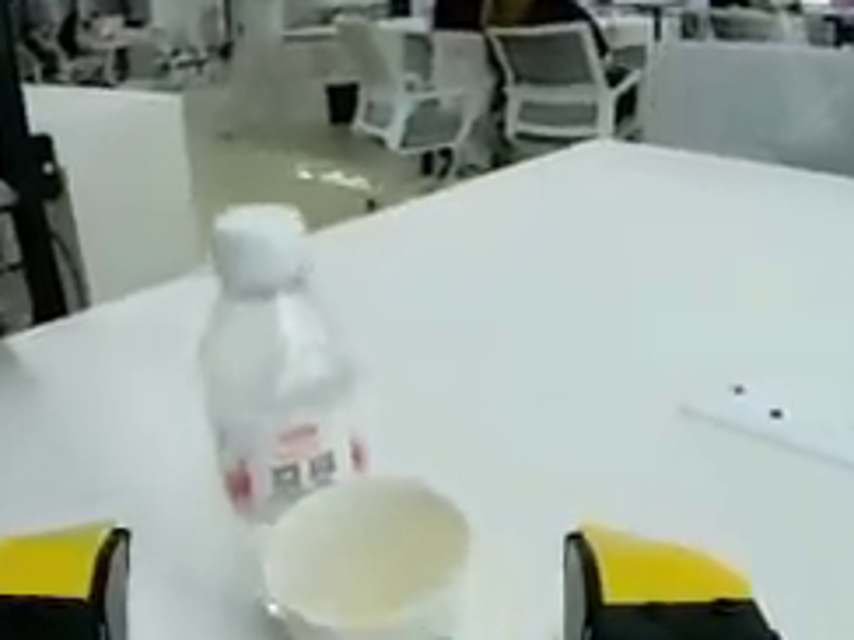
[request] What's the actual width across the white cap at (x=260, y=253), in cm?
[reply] 3.2 centimetres
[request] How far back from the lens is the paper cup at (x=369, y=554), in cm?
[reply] 23.2 centimetres, roughly.
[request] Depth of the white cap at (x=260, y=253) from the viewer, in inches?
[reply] Estimated at 9.8 inches.
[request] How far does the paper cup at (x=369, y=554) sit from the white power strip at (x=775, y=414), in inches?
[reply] Just about 11.5 inches.
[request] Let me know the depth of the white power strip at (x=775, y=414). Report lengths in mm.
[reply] Roughly 379 millimetres.
